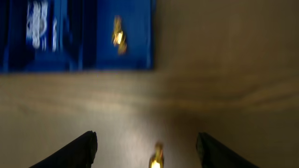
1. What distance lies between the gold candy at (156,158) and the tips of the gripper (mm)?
140
